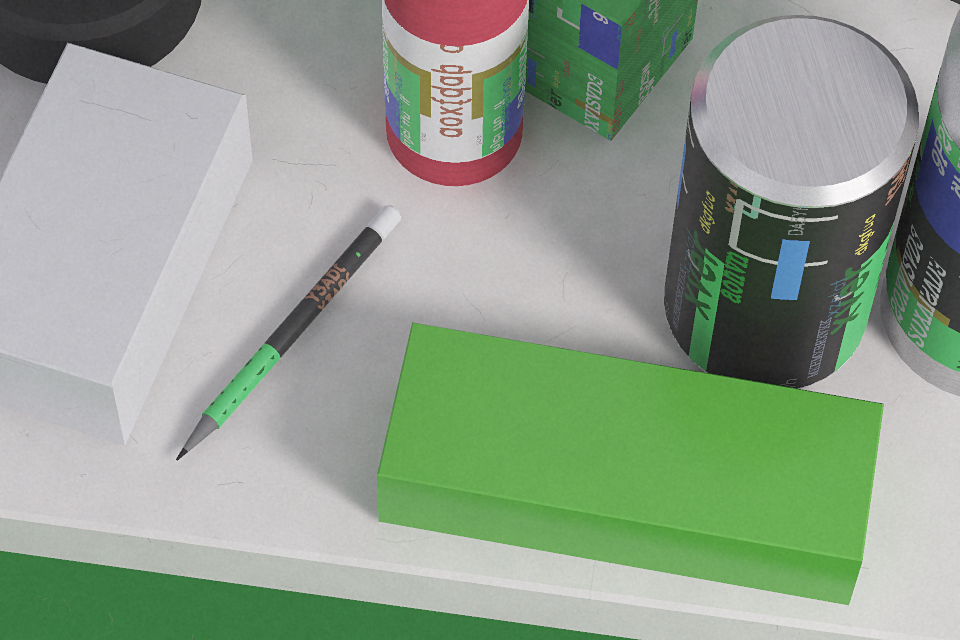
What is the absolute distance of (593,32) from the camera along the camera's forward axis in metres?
0.924

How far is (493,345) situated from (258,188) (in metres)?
0.114

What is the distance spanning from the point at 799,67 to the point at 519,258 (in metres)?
0.145

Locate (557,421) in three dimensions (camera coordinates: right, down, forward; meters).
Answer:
(0.024, 0.031, 0.881)

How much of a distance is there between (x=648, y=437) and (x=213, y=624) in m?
0.999

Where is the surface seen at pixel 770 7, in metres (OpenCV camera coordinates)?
(0.100, -0.108, 0.997)

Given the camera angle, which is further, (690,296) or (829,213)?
(690,296)

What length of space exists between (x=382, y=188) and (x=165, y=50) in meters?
0.089

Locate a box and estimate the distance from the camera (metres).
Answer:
(109,233), 0.903 metres

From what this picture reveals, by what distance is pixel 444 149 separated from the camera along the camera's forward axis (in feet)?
3.087

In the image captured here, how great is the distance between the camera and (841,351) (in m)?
0.912

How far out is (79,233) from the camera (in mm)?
902

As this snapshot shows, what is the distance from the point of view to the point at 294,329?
3.038ft

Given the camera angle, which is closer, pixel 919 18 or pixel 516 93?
pixel 516 93

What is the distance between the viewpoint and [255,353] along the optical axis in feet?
3.027

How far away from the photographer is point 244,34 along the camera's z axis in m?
0.989

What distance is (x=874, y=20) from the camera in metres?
0.995

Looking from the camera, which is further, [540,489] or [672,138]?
[672,138]

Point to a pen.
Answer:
(293,326)
